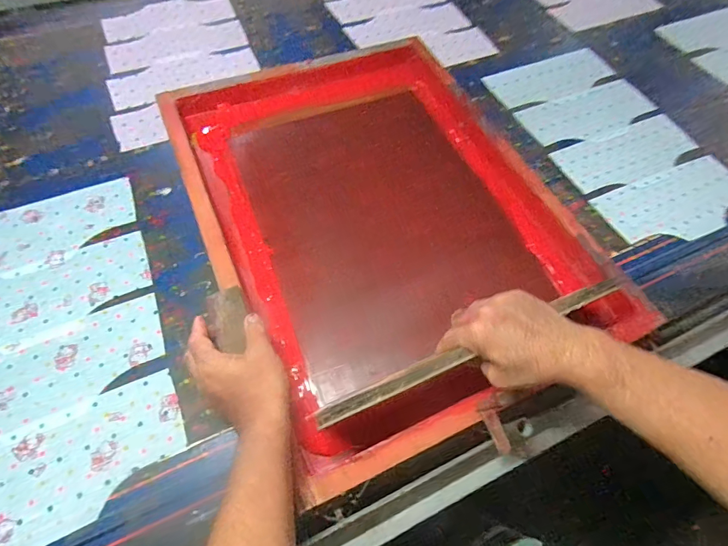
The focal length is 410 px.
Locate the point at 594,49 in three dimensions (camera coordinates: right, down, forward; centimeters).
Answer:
(53.2, -51.6, 91.0)

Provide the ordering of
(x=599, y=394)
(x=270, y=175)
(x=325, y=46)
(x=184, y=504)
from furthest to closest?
(x=325, y=46) → (x=270, y=175) → (x=184, y=504) → (x=599, y=394)

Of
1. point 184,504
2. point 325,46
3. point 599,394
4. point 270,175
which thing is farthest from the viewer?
point 325,46

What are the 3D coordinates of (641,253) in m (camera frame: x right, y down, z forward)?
(0.447, -0.032, 0.631)

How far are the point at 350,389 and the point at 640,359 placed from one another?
0.327 metres

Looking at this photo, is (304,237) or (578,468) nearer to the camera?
(304,237)

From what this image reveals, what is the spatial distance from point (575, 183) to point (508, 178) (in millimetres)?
140

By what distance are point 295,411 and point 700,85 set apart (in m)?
1.072

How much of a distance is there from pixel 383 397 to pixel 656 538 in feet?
1.964

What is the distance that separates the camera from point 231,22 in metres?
0.968

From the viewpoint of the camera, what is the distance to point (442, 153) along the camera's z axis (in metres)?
0.732

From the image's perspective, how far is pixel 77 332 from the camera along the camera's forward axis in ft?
1.899

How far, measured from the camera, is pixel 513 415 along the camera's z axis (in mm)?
520

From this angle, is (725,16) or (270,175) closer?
(270,175)

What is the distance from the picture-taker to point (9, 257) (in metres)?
0.641

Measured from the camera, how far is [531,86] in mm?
833

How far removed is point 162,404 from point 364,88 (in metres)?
0.687

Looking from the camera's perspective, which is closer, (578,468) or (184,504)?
(184,504)

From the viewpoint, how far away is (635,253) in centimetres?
63.1

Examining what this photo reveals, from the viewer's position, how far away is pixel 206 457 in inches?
19.65

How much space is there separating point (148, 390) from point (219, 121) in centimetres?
50.3

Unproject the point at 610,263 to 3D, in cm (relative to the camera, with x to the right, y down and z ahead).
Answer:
(36.0, -1.4, 57.4)

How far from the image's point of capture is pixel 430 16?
0.989 meters
